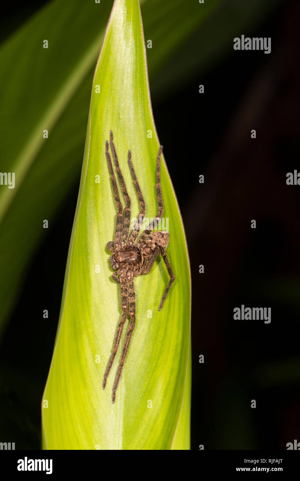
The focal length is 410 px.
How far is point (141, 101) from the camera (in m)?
0.116
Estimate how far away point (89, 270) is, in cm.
12.0
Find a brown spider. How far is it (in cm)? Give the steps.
Position in the image: (133, 253)
Edge pixels: (113, 401), (129, 151)
Apparent size = √((129 - 113)² + (401 - 151)²) = 251 px
Physical size ≈ 7.8 cm
Depth = focal length · physical size / apparent size = 410 · 7.8 / 251 = 12.7 cm
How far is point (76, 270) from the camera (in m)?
0.114
